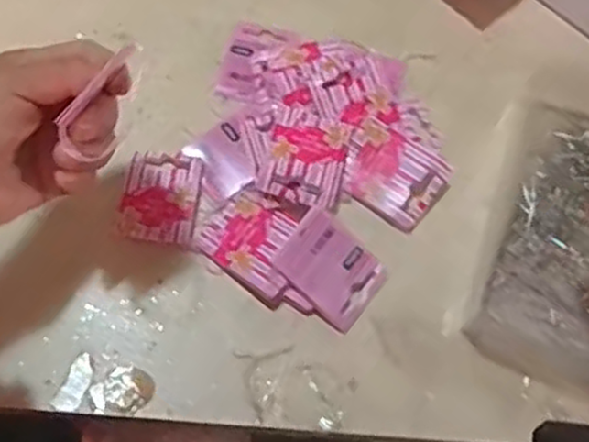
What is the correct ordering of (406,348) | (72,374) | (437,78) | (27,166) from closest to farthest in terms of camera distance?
(27,166) → (72,374) → (406,348) → (437,78)

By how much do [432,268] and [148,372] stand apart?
0.179 meters

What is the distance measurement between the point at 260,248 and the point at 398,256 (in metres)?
0.085

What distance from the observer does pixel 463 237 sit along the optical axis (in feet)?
1.525

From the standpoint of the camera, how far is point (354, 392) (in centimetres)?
41.8

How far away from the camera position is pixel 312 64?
1.544 feet

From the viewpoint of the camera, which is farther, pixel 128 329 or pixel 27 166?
pixel 128 329

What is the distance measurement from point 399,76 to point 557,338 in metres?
0.184

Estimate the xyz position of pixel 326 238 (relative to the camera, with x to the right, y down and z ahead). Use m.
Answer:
(0.017, 0.010, 0.429)

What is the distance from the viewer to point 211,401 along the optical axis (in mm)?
401

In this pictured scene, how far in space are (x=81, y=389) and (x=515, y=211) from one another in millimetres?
279

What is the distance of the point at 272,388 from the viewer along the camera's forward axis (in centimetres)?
41.0

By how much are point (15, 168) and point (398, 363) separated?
23.6cm

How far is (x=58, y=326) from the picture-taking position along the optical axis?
0.404 m

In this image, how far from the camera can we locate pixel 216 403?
15.81 inches

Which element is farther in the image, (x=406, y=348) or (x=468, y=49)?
(x=468, y=49)

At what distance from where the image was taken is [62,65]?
32.9cm

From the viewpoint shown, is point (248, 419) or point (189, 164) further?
point (189, 164)

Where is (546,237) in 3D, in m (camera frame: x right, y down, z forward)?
(0.147, 0.009, 0.470)

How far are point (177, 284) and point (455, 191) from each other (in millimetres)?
183

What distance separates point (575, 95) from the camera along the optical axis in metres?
0.510

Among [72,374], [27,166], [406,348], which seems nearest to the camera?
[27,166]

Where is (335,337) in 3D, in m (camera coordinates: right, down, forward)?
(0.022, 0.067, 0.429)
